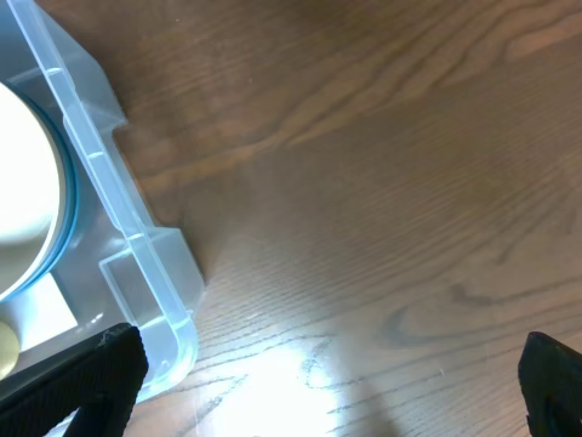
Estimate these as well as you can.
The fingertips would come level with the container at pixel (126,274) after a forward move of 22 centimetres.
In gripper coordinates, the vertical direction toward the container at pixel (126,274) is down.
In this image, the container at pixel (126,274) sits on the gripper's left.
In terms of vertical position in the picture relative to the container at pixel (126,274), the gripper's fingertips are further down.
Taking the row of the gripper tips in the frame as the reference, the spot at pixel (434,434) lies below it.
